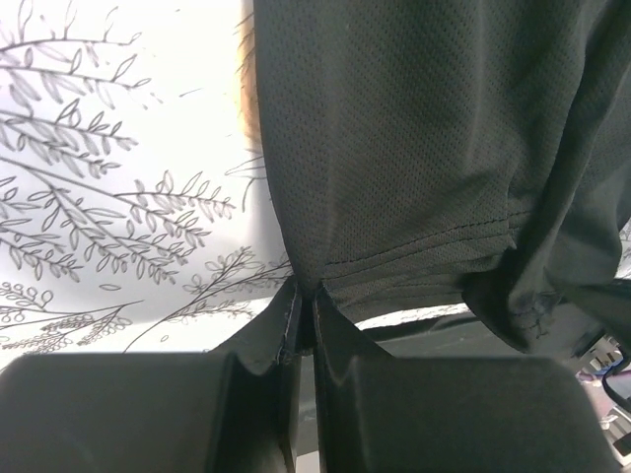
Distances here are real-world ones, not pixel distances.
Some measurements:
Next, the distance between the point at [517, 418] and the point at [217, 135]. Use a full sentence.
The actual distance between the point at [517, 418] and the point at [217, 135] is close to 9.2 cm.
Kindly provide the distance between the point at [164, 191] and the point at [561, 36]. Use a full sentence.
The real-world distance between the point at [164, 191] and the point at [561, 36] is approximately 12.7 cm.
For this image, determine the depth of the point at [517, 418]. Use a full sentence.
The distance from the camera to the point at [517, 418] is 3.1 cm.
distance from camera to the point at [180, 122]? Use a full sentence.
The camera sees the point at [180, 122] at a depth of 9.7 cm.
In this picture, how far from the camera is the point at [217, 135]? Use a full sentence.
The image puts the point at [217, 135] at a depth of 10.2 cm.
